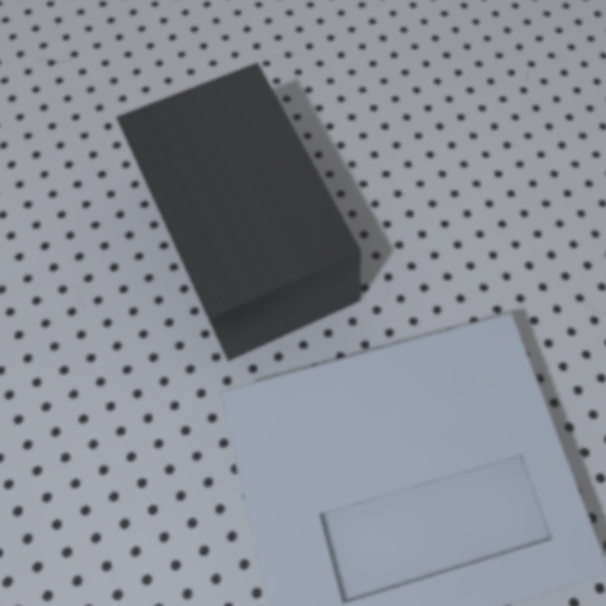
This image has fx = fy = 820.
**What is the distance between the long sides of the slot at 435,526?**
24 mm

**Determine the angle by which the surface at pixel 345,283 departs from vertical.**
0 degrees

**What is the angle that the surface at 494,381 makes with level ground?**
0 degrees

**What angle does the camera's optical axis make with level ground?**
67 degrees

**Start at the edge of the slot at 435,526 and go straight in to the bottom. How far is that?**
4 mm

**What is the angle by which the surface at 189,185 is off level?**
0 degrees

